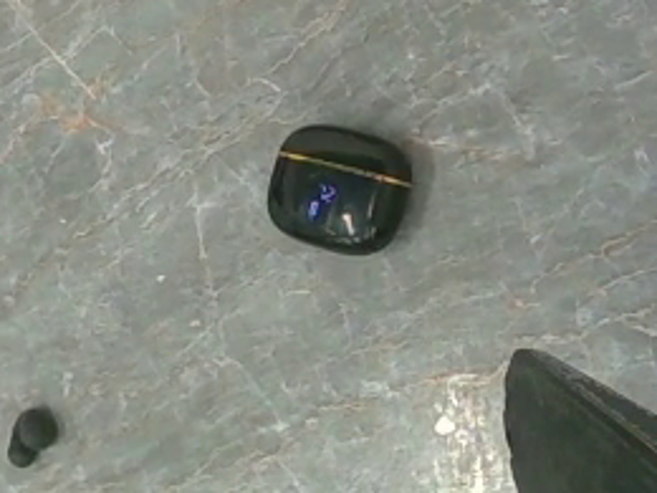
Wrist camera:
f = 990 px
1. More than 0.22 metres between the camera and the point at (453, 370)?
yes
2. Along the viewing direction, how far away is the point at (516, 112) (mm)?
352 millimetres
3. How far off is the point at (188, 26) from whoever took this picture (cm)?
42 centimetres
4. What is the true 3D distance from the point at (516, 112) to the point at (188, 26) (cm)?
15 centimetres
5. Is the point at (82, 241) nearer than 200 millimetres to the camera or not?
no
